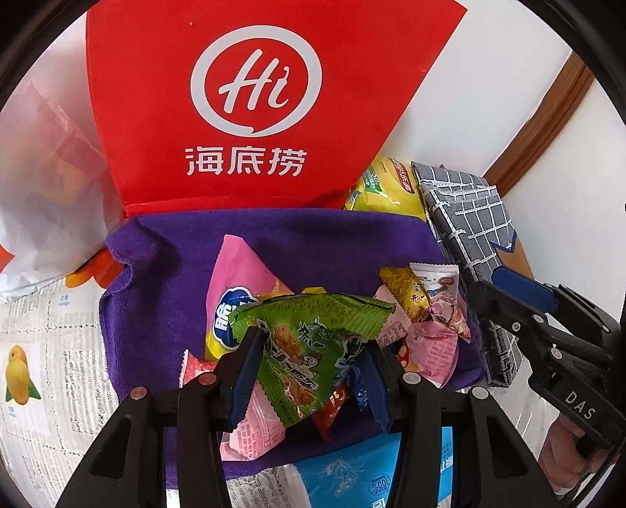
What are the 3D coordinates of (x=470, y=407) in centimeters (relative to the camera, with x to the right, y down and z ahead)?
(5.4, 4.5, 5.6)

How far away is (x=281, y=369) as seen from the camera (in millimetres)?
110

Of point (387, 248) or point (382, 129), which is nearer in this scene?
point (382, 129)

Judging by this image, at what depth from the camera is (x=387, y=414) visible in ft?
0.213

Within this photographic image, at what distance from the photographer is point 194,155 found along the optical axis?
5.85 inches

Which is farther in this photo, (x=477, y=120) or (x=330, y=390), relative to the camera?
(x=477, y=120)

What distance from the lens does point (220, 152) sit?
0.154 meters

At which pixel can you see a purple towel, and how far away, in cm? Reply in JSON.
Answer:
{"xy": [164, 274], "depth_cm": 18.4}

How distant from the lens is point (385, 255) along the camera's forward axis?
0.869ft

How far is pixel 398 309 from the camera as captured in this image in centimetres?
20.9

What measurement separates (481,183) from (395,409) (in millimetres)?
468

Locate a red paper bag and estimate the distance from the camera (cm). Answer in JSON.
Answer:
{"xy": [250, 98], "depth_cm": 12.1}

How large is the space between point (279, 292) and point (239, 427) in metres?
0.084

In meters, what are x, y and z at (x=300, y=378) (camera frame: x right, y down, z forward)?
(-0.004, 0.051, 0.107)

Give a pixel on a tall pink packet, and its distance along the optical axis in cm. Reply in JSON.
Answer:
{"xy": [239, 274], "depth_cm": 14.9}

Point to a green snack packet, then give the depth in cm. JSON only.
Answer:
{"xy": [309, 344], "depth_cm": 9.9}

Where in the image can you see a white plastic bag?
(43,164)

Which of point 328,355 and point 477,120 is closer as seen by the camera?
point 328,355

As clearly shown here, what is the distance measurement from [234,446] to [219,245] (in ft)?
0.559

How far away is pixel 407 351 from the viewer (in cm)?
18.9

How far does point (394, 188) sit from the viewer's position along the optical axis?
28.5 cm

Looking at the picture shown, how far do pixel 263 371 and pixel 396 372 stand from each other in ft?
0.219
